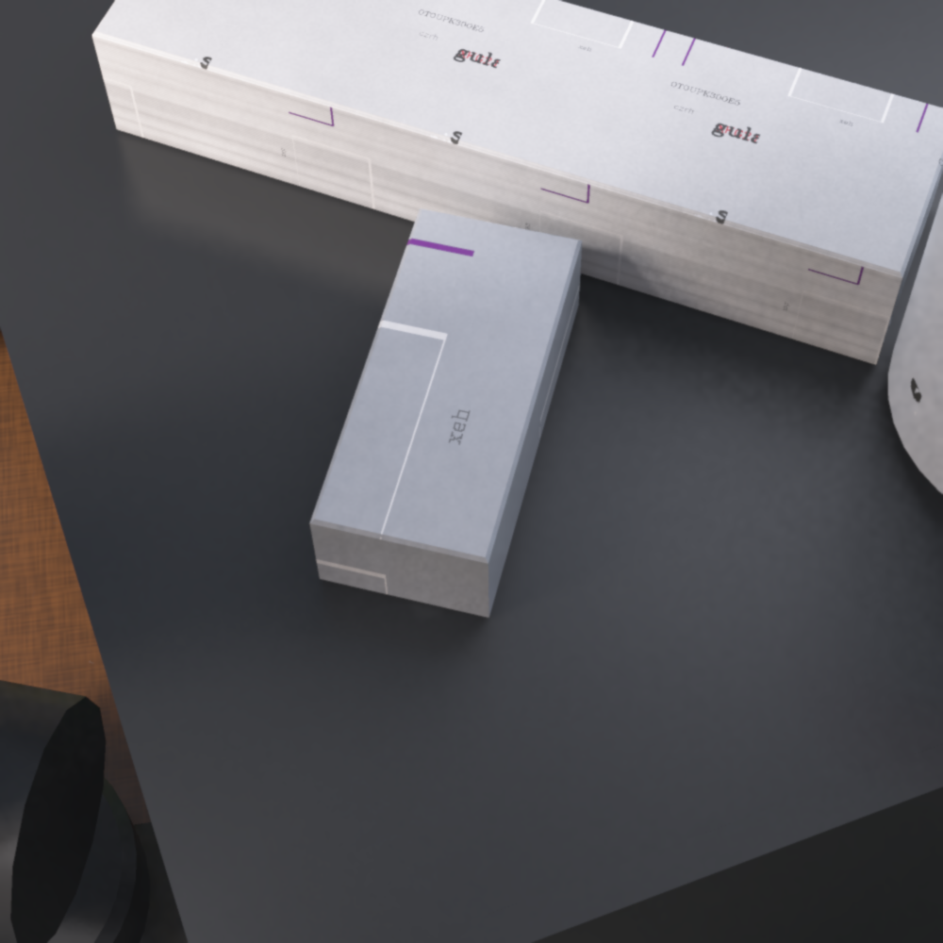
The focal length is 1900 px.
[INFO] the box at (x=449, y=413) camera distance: 39.4 cm
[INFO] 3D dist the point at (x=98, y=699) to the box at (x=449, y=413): 31.7 cm
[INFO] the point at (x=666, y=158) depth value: 41.7 cm
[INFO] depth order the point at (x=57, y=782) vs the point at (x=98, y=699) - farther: The point at (x=98, y=699)
